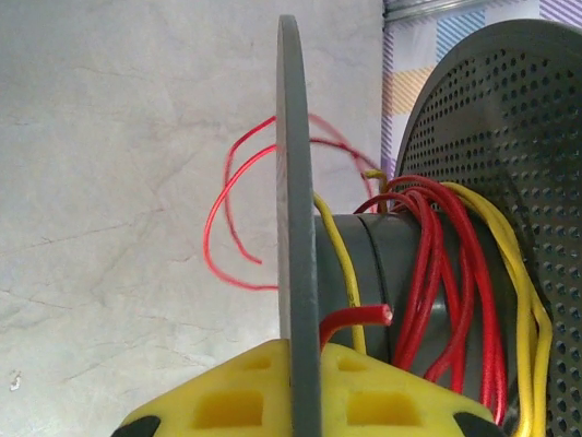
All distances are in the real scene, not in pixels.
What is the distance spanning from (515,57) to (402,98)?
2.531ft

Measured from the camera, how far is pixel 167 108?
0.378 metres

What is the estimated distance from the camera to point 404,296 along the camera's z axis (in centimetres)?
12.7

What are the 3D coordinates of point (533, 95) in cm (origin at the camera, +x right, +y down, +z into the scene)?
(6.4, -3.2, 10.9)

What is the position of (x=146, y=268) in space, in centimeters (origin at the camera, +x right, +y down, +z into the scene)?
(-12.1, 4.1, 36.3)

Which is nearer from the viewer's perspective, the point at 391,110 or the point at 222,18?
the point at 222,18

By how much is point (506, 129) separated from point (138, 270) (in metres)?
0.309

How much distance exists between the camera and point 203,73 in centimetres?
41.2

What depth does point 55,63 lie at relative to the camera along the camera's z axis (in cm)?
29.7

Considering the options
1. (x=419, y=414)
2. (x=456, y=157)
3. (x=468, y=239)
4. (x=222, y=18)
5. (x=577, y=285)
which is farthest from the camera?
(x=222, y=18)

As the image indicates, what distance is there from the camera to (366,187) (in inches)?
28.40

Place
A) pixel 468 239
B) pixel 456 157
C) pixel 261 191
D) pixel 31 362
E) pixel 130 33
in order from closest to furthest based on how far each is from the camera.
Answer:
pixel 468 239
pixel 456 157
pixel 31 362
pixel 130 33
pixel 261 191

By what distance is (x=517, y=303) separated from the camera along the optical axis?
11.6 cm

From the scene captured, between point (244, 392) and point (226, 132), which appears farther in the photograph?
point (226, 132)

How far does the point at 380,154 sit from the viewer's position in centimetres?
77.3

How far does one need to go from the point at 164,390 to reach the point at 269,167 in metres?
0.256

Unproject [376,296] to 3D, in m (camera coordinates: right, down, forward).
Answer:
(0.025, 0.022, 0.124)

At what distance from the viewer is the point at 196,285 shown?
0.410 meters

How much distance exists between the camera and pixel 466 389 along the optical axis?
12.4cm

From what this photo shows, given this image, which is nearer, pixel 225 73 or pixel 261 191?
pixel 225 73

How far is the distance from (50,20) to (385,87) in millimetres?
689

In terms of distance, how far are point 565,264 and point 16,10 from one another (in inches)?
13.17

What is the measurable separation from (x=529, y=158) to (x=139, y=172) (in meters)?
0.310
